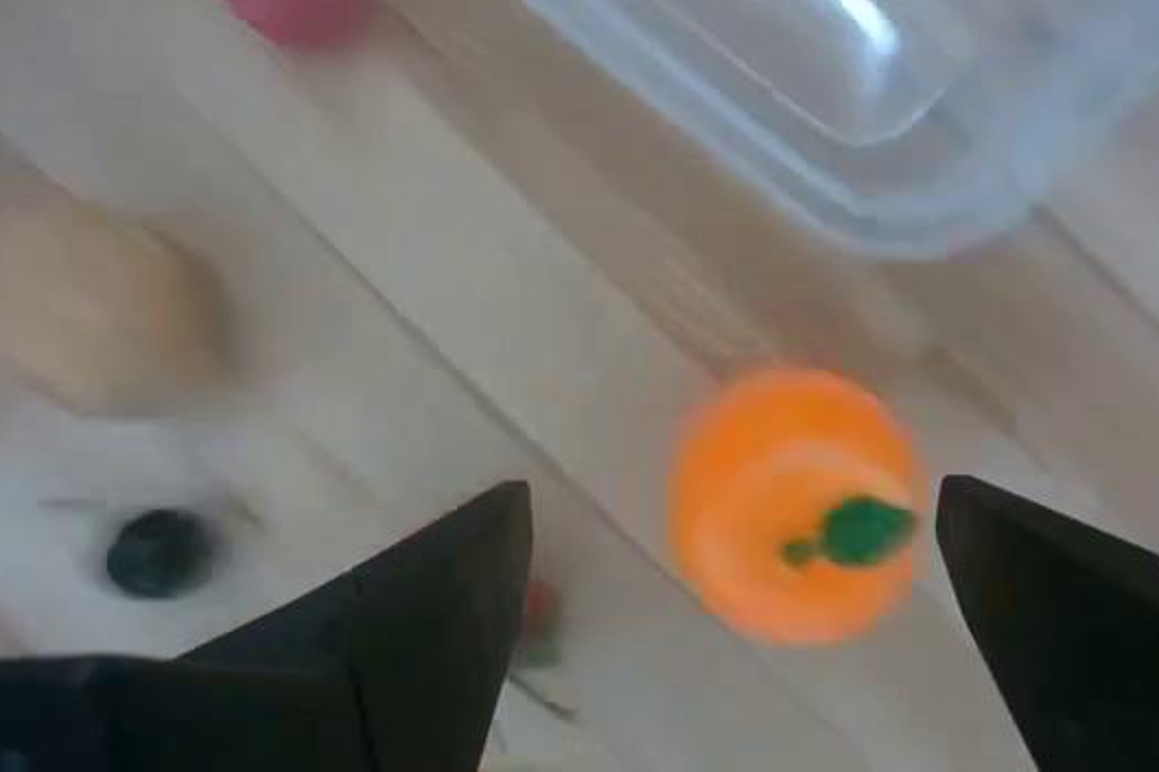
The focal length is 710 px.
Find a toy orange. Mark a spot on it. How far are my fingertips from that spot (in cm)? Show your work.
Where the fingertips would meet: at (739, 504), depth ≈ 10.9 cm
Toy orange: at (794, 519), depth ≈ 13.0 cm
Forward = object depth − fingertip depth = 13.0 − 10.9 = 2.1 cm
Right of the fingertips ≈ 1.2 cm
Down from the fingertips ≈ 0.6 cm
Straight-line distance = √(forward² + right² + down²) = √(2.1² + 1.2² + 0.6²) = 2.5 cm
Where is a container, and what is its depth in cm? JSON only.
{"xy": [897, 103], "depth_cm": 15.6}
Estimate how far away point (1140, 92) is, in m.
0.15
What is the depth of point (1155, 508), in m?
0.16
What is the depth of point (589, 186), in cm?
17.0
